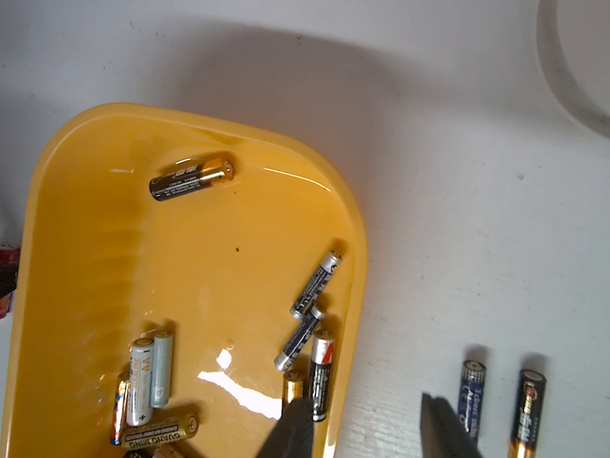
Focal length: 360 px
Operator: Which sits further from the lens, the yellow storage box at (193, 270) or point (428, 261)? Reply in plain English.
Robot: Given point (428, 261) and the yellow storage box at (193, 270), the farther one from the lens is the yellow storage box at (193, 270).
